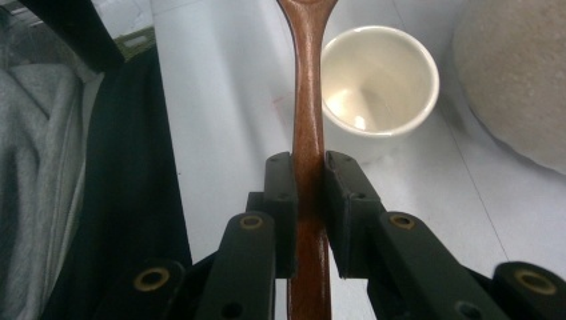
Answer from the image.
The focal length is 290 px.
Depth of pixel 453,232 from the viewer? I need it in inches.
7.4 in
In this picture, how far from the camera is pixel 56,118? I need it in inches.
11.5 in
Let me know whether pixel 537,186 is farther from the camera than 5 in. Yes or no?
yes
Range to pixel 358,231? I need it in inches.
2.9 in
Report the point-to-point distance between pixel 495,123 and pixel 537,186. I need it in inches.
2.3 in
What's the depth of pixel 361,95 in this frame? I need it in inches.
8.3 in
